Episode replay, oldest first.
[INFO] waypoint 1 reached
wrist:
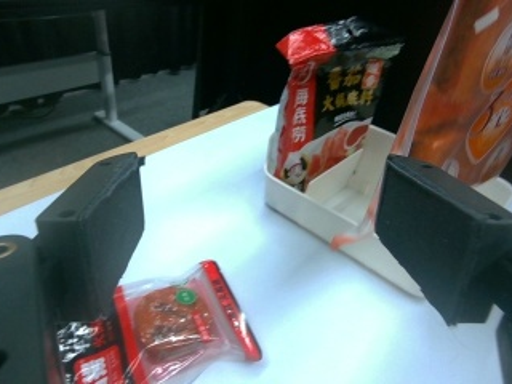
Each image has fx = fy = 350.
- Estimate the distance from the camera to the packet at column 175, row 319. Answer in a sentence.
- The packet at column 175, row 319 is at a depth of 26.9 cm.
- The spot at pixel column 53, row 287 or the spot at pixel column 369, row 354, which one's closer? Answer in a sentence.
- From the camera's viewpoint, the closer of the spot at pixel column 369, row 354 and the spot at pixel column 53, row 287 is the spot at pixel column 53, row 287.
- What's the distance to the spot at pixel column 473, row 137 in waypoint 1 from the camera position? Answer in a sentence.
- The distance between the lens and the spot at pixel column 473, row 137 in waypoint 1 is 21.3 cm.
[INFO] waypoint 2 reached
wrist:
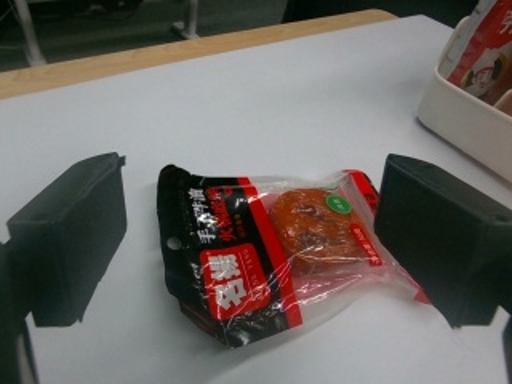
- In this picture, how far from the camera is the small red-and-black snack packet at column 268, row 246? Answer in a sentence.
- The camera sees the small red-and-black snack packet at column 268, row 246 at a depth of 19.5 cm.
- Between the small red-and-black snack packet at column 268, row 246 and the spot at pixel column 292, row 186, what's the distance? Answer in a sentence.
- The segment joining the small red-and-black snack packet at column 268, row 246 and the spot at pixel column 292, row 186 has a length of 6.4 cm.
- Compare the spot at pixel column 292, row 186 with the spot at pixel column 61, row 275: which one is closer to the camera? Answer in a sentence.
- Between the spot at pixel column 292, row 186 and the spot at pixel column 61, row 275, the one that comes first in depth is the spot at pixel column 61, row 275.
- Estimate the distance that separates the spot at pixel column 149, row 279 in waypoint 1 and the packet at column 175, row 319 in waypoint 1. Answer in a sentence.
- The straight-line distance between the spot at pixel column 149, row 279 in waypoint 1 and the packet at column 175, row 319 in waypoint 1 is 6.4 cm.
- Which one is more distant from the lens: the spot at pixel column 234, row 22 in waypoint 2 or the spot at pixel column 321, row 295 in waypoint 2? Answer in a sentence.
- Comparing the spot at pixel column 321, row 295 in waypoint 2 and the spot at pixel column 234, row 22 in waypoint 2, the more distant object is the spot at pixel column 234, row 22 in waypoint 2.
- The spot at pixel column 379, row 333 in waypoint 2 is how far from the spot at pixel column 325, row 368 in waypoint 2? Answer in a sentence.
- The 3D distance between the spot at pixel column 325, row 368 in waypoint 2 and the spot at pixel column 379, row 333 in waypoint 2 comes to 4.0 cm.
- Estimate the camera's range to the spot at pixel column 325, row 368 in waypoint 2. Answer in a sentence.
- The spot at pixel column 325, row 368 in waypoint 2 has a depth from the camera of 17.6 cm.
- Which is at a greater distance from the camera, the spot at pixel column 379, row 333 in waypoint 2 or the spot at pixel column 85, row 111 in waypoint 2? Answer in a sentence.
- Of the spot at pixel column 379, row 333 in waypoint 2 and the spot at pixel column 85, row 111 in waypoint 2, the more remote from the camera is the spot at pixel column 85, row 111 in waypoint 2.
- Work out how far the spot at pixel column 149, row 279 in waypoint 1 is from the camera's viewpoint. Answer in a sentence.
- The camera is separated from the spot at pixel column 149, row 279 in waypoint 1 by 31.9 cm.
